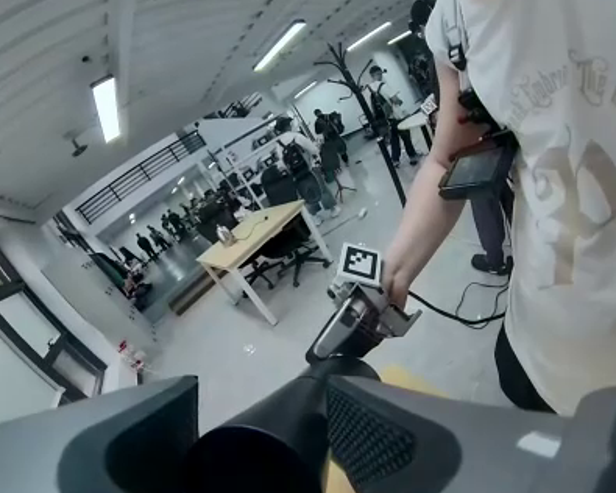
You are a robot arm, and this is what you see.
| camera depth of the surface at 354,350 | 0.35 m |
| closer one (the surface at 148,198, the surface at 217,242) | the surface at 217,242 |
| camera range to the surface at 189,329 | 2.76 m |
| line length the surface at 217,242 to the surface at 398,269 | 2.53 m |
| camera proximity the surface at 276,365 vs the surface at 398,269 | the surface at 398,269 |
